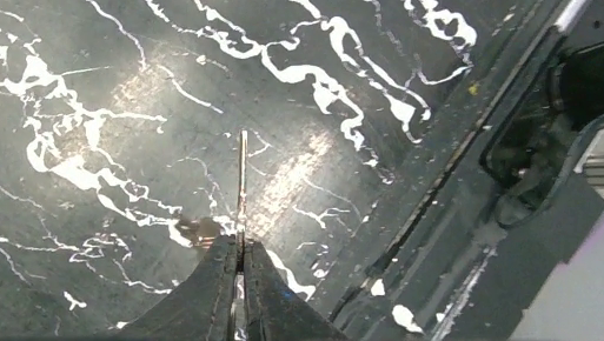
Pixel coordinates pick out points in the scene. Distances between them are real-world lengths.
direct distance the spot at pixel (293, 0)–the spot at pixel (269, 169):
4.8 inches
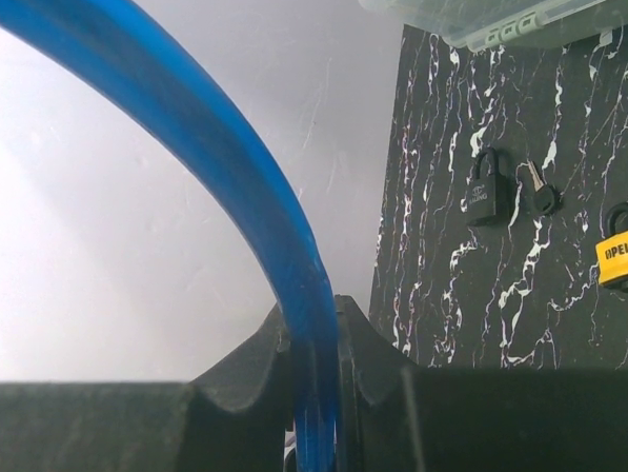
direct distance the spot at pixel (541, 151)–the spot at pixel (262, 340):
17.5 inches
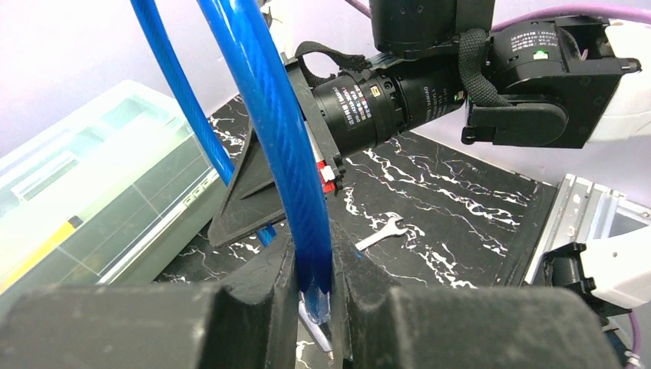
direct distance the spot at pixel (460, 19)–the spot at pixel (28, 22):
23.7 inches
